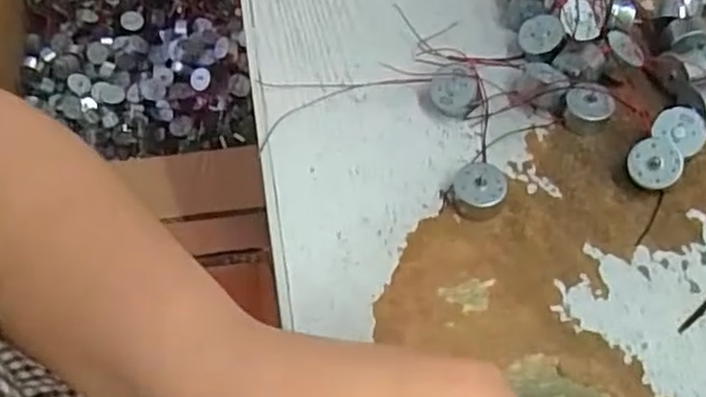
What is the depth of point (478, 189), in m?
0.310
